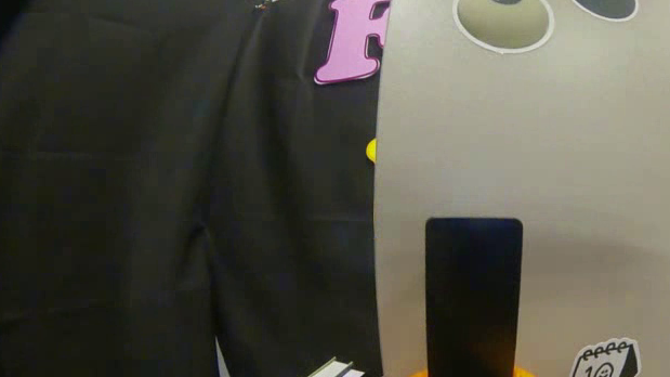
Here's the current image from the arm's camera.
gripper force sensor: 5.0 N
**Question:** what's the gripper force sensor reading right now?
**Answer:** the gripper force sensor reads 5.0 N.

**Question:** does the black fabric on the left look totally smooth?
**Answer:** no, it has creases and folds running through it.

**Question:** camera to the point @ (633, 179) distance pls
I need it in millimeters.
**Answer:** 113 mm

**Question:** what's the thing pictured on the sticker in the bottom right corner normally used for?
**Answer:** keeping track of dates

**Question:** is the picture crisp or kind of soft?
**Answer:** a bit soft

